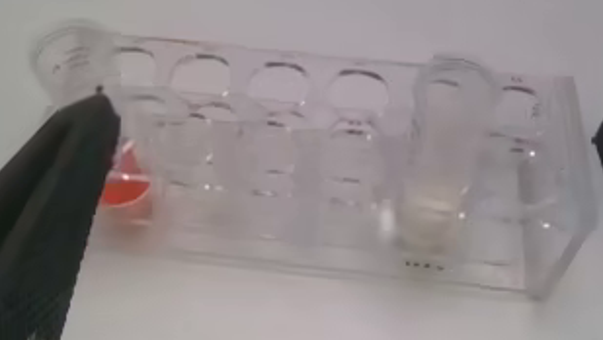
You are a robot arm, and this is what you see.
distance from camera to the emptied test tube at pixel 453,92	9 inches
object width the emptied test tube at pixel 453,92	1 inch
